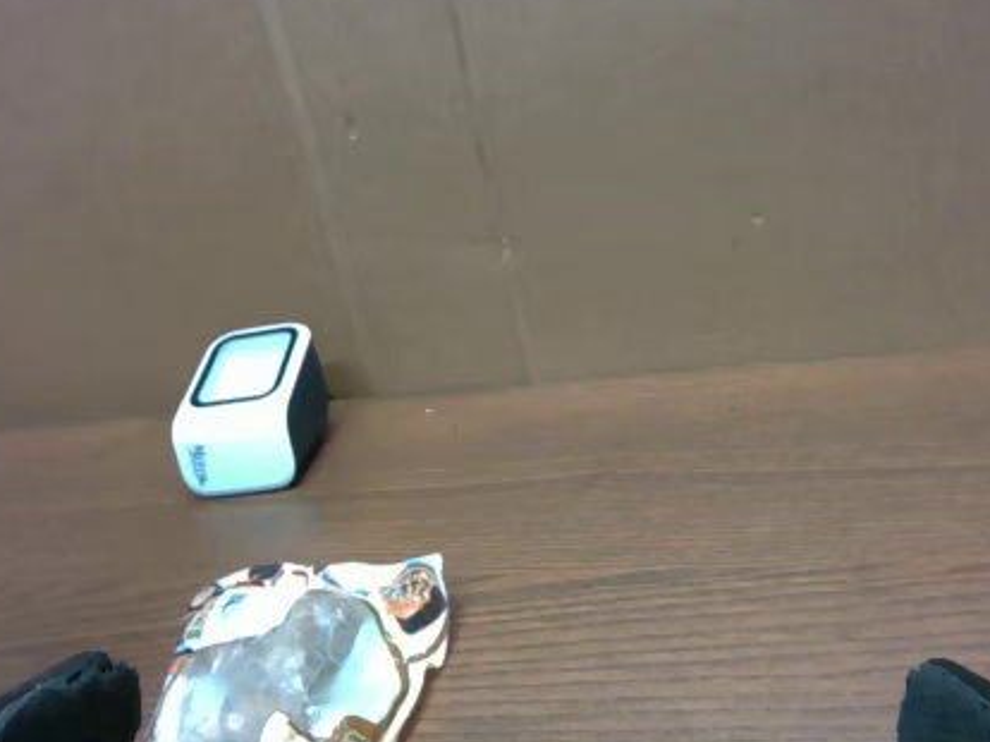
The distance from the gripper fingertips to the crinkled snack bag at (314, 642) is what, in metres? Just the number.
0.289

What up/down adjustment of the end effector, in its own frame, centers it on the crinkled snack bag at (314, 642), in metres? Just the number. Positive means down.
0.174

